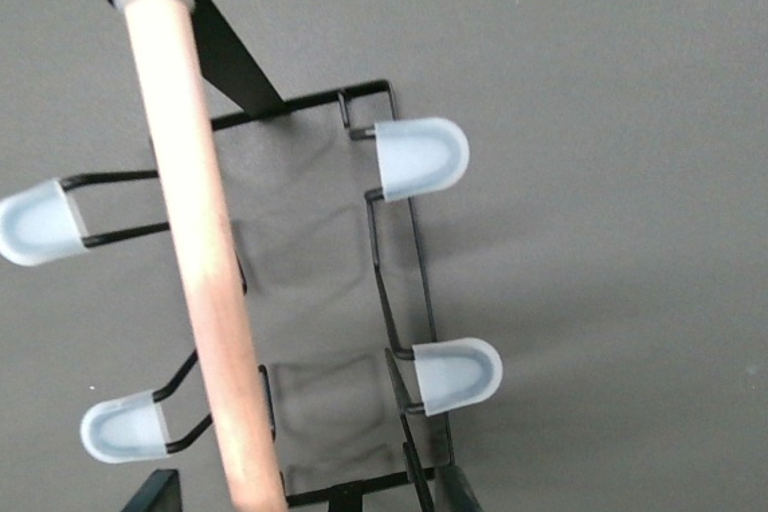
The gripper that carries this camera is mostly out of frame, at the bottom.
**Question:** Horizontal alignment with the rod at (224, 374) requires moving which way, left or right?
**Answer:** To bring the tool in line with the rod at (224, 374), nudge it left.

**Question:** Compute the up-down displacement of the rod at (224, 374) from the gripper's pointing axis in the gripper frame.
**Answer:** In the gripper frame, the vertical correction needed to align with the rod at (224, 374) is 51 millimetres up.

